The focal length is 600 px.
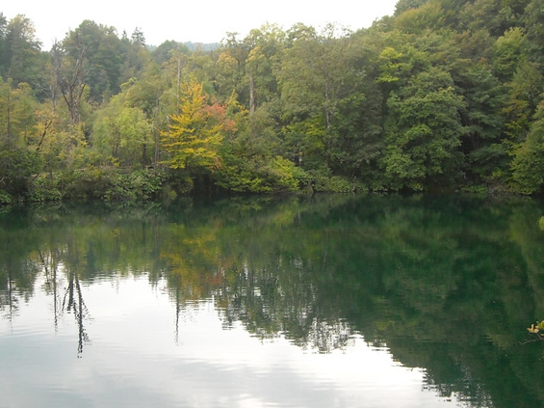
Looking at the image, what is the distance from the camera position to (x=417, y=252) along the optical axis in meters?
19.1

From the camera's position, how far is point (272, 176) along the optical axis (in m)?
41.1

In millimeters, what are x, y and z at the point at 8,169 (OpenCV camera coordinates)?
(-14288, -1873, 32891)

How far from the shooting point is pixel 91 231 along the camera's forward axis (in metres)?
23.6

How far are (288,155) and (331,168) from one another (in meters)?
3.60

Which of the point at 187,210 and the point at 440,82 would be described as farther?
the point at 440,82

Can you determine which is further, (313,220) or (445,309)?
(313,220)

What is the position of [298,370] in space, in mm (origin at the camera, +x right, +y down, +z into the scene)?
(406, 2501, 9029)

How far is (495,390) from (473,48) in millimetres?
42856

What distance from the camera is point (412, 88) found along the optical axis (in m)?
42.8

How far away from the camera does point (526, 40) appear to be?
43.0m

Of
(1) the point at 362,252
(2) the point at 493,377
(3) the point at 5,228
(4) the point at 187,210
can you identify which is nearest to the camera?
(2) the point at 493,377

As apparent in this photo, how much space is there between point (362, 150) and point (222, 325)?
109ft

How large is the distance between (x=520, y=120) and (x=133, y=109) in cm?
2636

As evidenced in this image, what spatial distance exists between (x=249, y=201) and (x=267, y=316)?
2595 centimetres

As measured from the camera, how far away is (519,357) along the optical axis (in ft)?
31.4

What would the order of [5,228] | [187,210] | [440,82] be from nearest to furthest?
1. [5,228]
2. [187,210]
3. [440,82]

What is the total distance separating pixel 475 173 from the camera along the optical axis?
45431 millimetres

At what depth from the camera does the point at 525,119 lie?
4169 centimetres

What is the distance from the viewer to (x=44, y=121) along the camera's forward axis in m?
35.1

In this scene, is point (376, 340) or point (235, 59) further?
point (235, 59)

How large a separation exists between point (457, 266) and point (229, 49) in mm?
37602

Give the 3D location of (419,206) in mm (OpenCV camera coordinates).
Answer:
(8386, 169, 34316)
